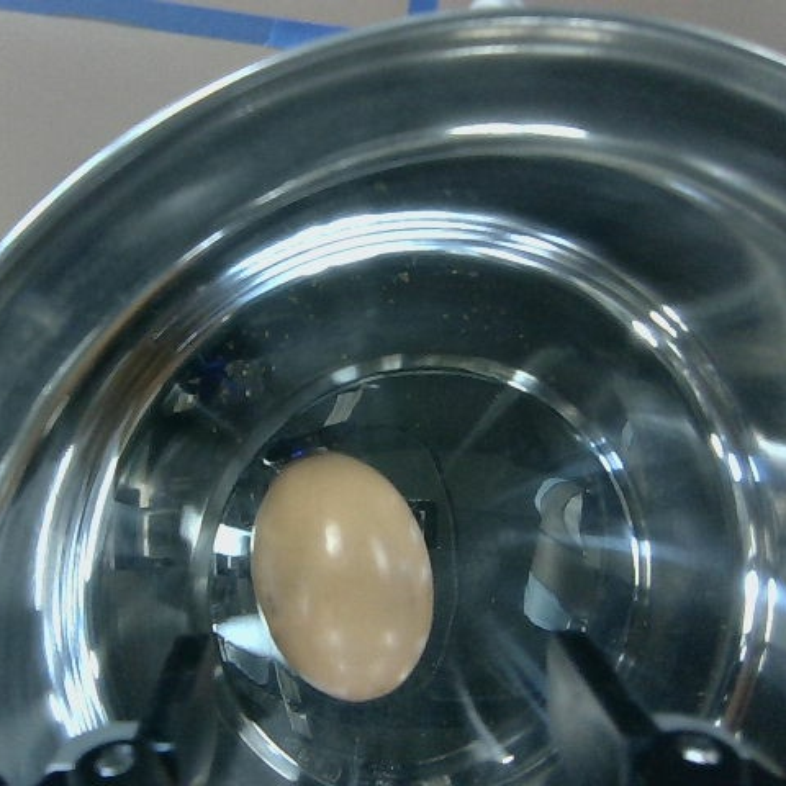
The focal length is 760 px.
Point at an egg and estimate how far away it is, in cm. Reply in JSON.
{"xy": [341, 564], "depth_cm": 18.0}
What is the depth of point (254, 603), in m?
0.21
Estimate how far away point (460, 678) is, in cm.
22.8
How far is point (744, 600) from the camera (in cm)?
22.0
